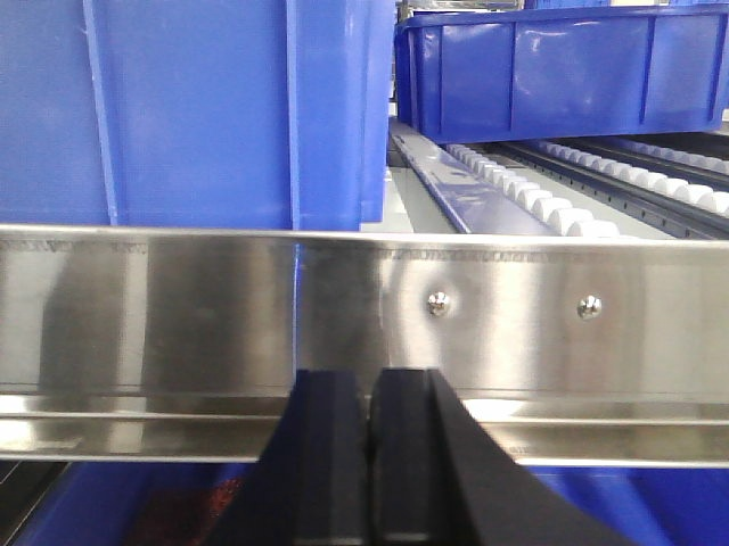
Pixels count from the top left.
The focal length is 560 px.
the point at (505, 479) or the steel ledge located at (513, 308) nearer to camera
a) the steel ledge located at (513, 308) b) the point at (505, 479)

b

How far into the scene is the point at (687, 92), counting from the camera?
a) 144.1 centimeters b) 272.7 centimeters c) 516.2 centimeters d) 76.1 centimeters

d

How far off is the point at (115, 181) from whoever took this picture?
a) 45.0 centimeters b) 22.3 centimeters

b

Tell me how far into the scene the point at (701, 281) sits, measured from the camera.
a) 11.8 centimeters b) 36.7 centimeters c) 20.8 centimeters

c

